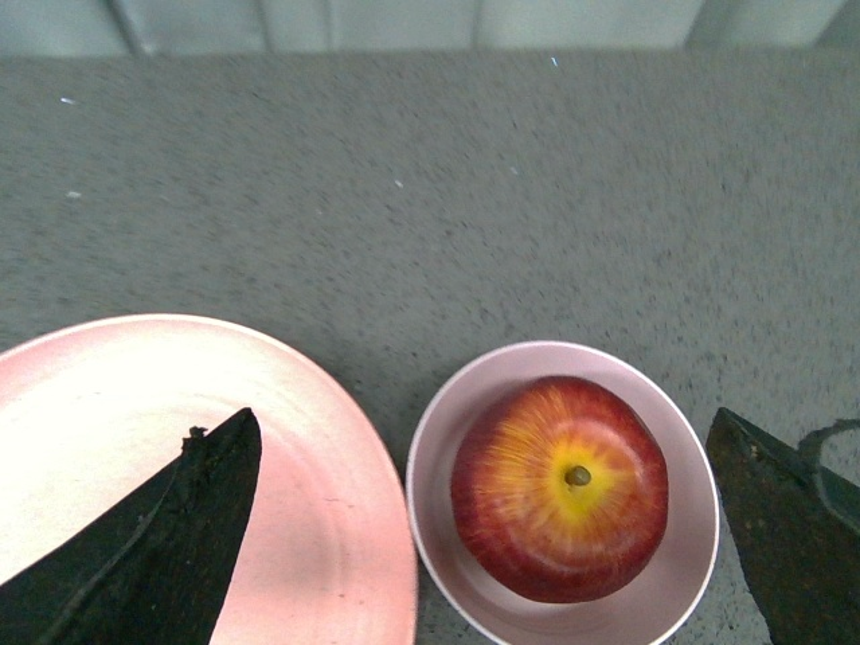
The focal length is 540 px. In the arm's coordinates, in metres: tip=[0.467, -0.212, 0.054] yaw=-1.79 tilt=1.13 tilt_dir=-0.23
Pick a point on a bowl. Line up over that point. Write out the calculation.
Bowl: pixel (642, 612)
Going straight down, the gripper lands at: (437, 557)
Error right in the image ≈ 0.080 m
Error up in the image ≈ -0.014 m
Image right, in the arm's axes = (cos(yaw), sin(yaw)) = (cos(-1.79), sin(-1.79)) = (-0.217, -0.976)
Image up, in the arm's axes = (-sin(yaw), cos(yaw)) = (0.976, -0.217)
Move = error right · image right + error up · image up = 0.080 · (-0.217, -0.976) + (-0.014) · (0.976, -0.217) = (-0.031, -0.075) m
Goal = tip + move = (0.467, -0.212) + (-0.031, -0.075) = (0.436, -0.287) m
Length of the move = √((-0.031)² + (-0.075)²) = 0.081 m
Lined up to begin with (within 0.02 m)? 0.081 ≥ 0.02, so no
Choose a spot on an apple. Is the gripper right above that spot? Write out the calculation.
Apple: pixel (559, 483)
Going straight down, the gripper lands at: (437, 557)
Error right in the image ≈ 0.039 m
Error up in the image ≈ 0.019 m
Image right, in the arm's axes = (cos(yaw), sin(yaw)) = (cos(-1.79), sin(-1.79)) = (-0.217, -0.976)
Image up, in the arm's axes = (-sin(yaw), cos(yaw)) = (0.976, -0.217)
Move = error right · image right + error up · image up = 0.039 · (-0.217, -0.976) + 0.019 · (0.976, -0.217) = (0.010, -0.042) m
Goal = tip + move = (0.467, -0.212) + (0.010, -0.042) = (0.477, -0.254) m
Length of the move = √(0.010² + (-0.042)²) = 0.043 m
Lined up (within 0.02 m)? 0.043 ≥ 0.02, so no
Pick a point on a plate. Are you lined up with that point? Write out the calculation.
Plate: pixel (102, 397)
Going straight down, the gripper lands at: (437, 557)
Error right in the image ≈ -0.150 m
Error up in the image ≈ 0.068 m
Image right, in the arm's axes = (cos(yaw), sin(yaw)) = (cos(-1.79), sin(-1.79)) = (-0.217, -0.976)
Image up, in the arm's axes = (-sin(yaw), cos(yaw)) = (0.976, -0.217)
Move = error right · image right + error up · image up = -0.150 · (-0.217, -0.976) + 0.068 · (0.976, -0.217) = (0.099, 0.132) m
Goal = tip + move = (0.467, -0.212) + (0.099, 0.132) = (0.566, -0.080) m
Length of the move = √(0.099² + 0.132²) = 0.165 m
Lined up (within 0.02 m)? 0.165 ≥ 0.02, so no
